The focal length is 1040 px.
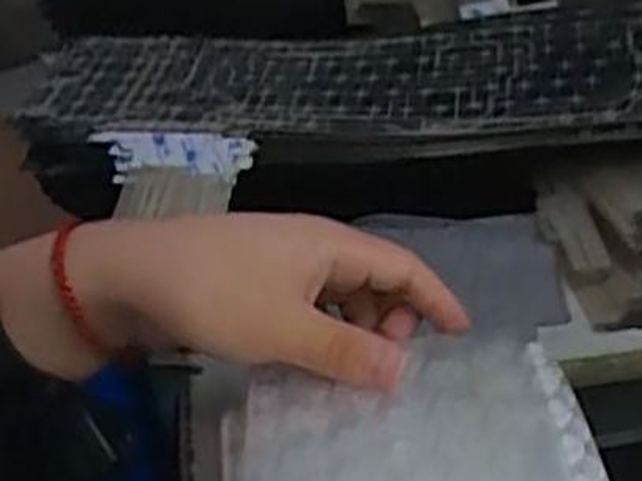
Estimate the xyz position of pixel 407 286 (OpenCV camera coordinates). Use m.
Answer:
(0.037, 0.020, 0.440)

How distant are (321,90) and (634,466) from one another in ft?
0.908

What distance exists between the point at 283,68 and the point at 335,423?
305 mm

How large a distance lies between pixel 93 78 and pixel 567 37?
0.952 feet

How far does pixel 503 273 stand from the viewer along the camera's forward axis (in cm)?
58.6

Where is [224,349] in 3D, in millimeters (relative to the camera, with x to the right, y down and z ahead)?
(-39, 44, 419)

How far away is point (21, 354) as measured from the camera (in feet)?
1.400

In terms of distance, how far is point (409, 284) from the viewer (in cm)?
44.0

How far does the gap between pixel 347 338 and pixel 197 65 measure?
0.959 feet

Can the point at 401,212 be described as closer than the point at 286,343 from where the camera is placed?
No

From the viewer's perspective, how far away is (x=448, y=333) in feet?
1.427

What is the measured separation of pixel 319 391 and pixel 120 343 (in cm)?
9.4

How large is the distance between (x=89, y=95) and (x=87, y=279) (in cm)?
24.8

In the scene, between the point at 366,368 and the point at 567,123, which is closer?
the point at 366,368

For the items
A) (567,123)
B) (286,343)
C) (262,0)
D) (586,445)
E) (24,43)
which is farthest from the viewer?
(24,43)

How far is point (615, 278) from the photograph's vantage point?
1.910 feet

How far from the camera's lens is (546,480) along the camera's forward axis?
1.163ft

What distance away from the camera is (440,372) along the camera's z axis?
413 millimetres

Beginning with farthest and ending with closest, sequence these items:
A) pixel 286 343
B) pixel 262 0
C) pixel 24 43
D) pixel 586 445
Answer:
pixel 24 43 → pixel 262 0 → pixel 286 343 → pixel 586 445

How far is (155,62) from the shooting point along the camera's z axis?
654 millimetres

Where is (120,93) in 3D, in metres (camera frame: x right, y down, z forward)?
(-0.121, -0.089, 0.638)

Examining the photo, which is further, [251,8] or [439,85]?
[251,8]

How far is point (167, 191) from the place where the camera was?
1.841ft
